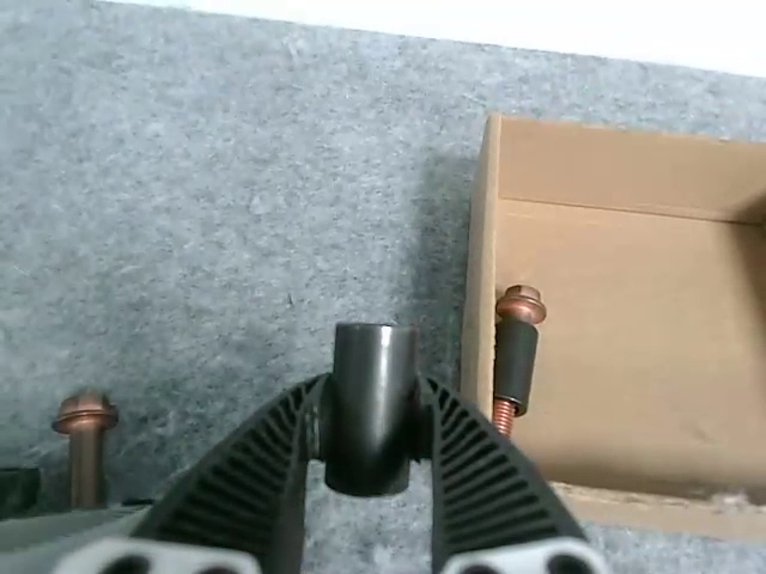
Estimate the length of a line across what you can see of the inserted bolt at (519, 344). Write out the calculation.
Physical span ≈ 5.1 cm
Edge pixels: (517, 415), (522, 285)
Span in the image = sqrt((522 - 517)^2 + (415 - 285)^2) = 130 px
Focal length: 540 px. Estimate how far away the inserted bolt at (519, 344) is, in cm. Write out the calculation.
Distance from the camera = focal length * physical span / span in the image = 540 * 5.1 / 130 = 21.2 cm
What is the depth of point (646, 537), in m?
0.182
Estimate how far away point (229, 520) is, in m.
0.080
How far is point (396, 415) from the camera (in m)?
0.106
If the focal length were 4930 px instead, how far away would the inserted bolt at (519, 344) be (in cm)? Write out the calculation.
Distance from the camera = focal length * physical span / span in the image = 4930 * 5.1 / 130 = 193.4 cm
